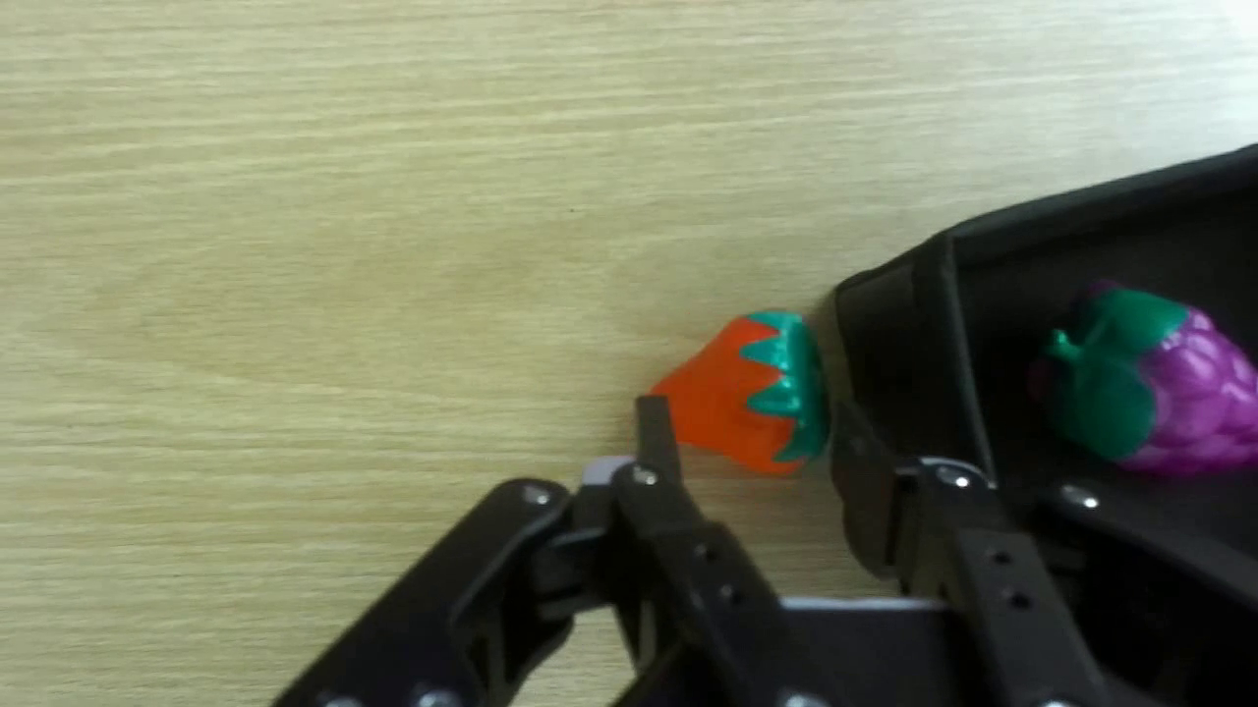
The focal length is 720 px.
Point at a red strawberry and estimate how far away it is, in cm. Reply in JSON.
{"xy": [722, 398], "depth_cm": 18.6}
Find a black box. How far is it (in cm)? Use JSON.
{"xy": [889, 324], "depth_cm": 18.1}
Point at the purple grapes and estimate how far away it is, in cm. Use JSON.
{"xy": [1204, 387], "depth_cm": 17.3}
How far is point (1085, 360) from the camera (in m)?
0.193
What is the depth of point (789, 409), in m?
0.180
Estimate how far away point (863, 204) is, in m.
0.226
